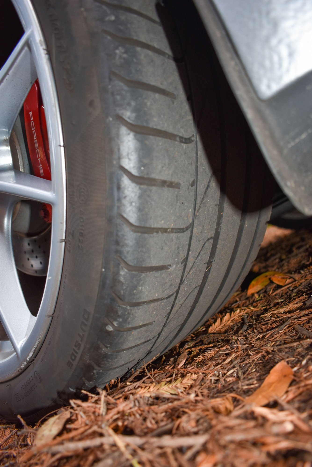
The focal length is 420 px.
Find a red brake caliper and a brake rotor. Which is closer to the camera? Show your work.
Red brake caliper: at (38, 139), depth ≈ 54.7 cm
Brake rotor: at (32, 252), depth ≈ 64.0 cm
Compare the depths: 54.7 < 64.0
Answer: red brake caliper
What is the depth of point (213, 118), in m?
0.45
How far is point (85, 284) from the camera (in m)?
0.42
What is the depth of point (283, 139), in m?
0.36
